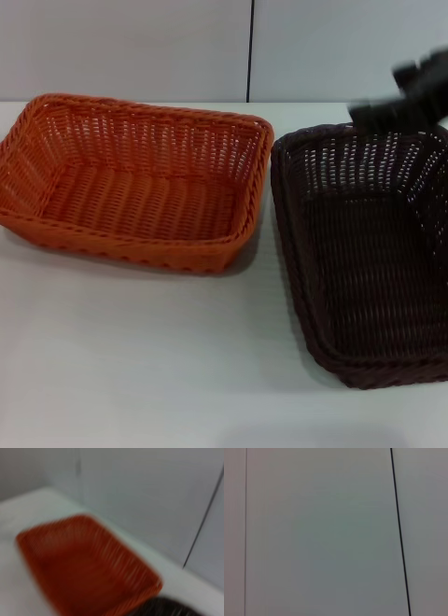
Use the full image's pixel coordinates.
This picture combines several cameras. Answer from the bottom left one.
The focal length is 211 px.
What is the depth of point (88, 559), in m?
0.557
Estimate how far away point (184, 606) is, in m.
0.441
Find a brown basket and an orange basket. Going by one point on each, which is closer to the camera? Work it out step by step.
Brown basket: pixel (164, 607), depth ≈ 42.9 cm
Orange basket: pixel (88, 564), depth ≈ 54.5 cm
Comparison: 42.9 < 54.5
Closer: brown basket
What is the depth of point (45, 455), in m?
0.762
